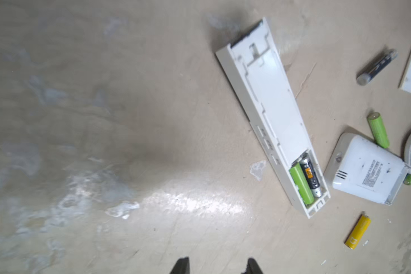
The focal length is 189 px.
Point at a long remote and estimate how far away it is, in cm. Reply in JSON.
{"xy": [266, 110], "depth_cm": 12.6}
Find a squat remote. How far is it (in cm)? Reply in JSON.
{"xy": [366, 171], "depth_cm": 19.1}
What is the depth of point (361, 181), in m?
0.194
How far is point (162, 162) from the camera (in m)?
0.131
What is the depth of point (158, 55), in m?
0.114
